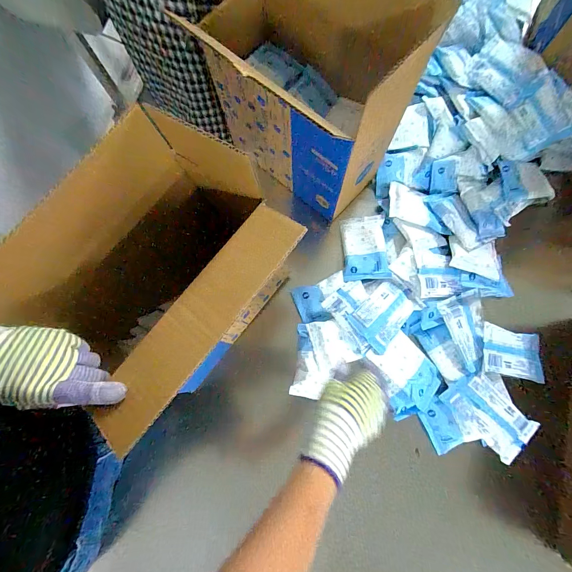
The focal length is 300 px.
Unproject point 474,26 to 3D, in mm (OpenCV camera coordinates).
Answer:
(410, -564, 647)

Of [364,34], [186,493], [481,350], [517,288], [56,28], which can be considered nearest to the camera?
[364,34]

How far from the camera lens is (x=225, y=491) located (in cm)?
70.9

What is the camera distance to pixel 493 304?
105.0 centimetres

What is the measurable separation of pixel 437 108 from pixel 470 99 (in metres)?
0.070

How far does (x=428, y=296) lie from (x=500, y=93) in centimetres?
42.9

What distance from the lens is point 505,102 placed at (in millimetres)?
579

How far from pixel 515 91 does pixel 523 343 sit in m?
0.481

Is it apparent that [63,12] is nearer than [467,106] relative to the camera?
No

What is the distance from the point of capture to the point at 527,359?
0.532 meters

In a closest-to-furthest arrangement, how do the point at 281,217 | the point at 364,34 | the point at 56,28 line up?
1. the point at 281,217
2. the point at 364,34
3. the point at 56,28

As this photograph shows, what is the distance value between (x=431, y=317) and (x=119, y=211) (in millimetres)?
1041

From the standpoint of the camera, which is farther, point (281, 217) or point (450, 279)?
point (450, 279)

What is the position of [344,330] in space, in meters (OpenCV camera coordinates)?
(0.105, 0.079, 0.528)

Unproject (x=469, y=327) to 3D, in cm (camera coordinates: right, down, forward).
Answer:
(33.0, 7.5, 53.6)

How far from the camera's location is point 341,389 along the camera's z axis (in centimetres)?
36.4

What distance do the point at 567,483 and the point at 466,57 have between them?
838mm

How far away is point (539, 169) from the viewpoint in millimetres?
646

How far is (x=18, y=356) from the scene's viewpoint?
0.283 metres

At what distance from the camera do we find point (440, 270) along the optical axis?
53.9cm

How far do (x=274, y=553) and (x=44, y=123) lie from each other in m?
1.443

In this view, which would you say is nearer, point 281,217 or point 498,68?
point 281,217

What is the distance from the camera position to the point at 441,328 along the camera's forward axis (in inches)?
21.28
